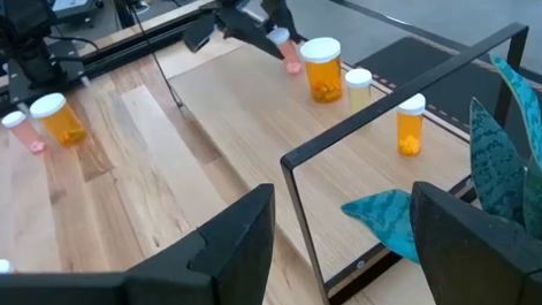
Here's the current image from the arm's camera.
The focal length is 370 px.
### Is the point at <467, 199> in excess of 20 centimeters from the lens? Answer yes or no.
Yes

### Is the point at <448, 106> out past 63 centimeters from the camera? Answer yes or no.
No

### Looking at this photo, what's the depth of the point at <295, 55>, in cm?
49.6

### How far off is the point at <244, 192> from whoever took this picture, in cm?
43.3

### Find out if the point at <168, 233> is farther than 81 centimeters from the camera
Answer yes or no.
No

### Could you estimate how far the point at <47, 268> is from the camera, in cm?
42.1

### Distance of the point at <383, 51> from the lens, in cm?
218.3

